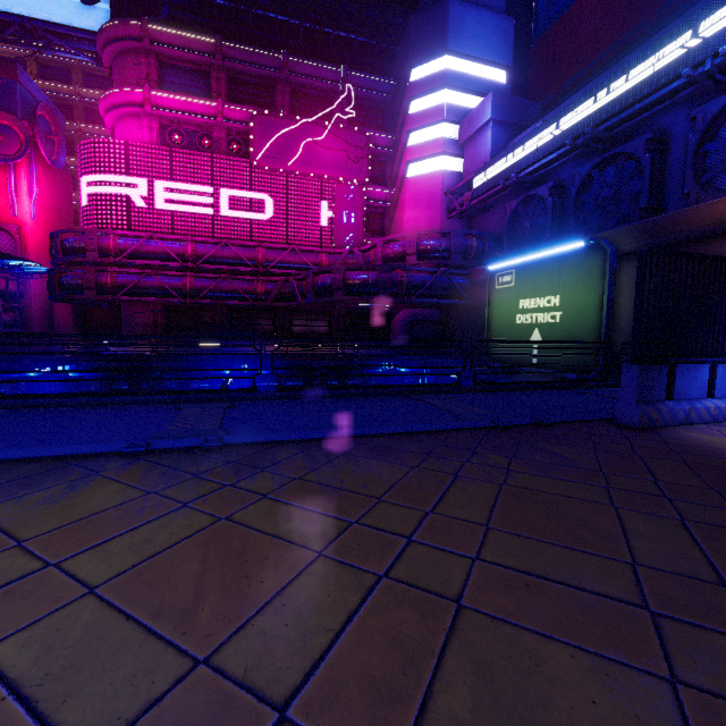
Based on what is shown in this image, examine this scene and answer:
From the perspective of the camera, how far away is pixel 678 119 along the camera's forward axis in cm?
1517

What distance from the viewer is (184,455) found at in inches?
162

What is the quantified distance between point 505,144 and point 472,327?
13367 mm

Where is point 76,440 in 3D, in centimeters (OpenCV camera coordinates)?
(-389, 106, 493)

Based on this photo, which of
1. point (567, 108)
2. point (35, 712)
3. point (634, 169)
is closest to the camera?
point (35, 712)

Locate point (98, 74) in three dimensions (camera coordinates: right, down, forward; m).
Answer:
(-36.83, -40.14, 50.47)

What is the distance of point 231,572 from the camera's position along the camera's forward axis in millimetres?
2135

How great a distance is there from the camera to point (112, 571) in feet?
6.97

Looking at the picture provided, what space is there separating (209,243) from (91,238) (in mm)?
7755

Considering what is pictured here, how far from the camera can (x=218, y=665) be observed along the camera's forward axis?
5.05 feet

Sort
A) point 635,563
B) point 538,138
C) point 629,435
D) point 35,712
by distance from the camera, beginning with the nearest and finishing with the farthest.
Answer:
point 35,712 → point 635,563 → point 629,435 → point 538,138

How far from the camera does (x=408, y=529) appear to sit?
2.64m

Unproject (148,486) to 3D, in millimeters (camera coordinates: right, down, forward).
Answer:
(-1949, 1116, 3291)

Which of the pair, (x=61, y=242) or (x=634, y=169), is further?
(x=61, y=242)

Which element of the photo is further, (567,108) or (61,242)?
(61,242)

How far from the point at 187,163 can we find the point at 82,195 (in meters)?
8.03

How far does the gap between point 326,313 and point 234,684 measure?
32.8 meters

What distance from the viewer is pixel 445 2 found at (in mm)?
28047

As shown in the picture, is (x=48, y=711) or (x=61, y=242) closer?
(x=48, y=711)

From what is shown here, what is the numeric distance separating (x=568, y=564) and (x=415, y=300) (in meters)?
21.0

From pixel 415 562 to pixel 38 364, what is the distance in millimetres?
21038

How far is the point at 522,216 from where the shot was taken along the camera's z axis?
75.0ft

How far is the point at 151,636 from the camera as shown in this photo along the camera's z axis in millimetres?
1676
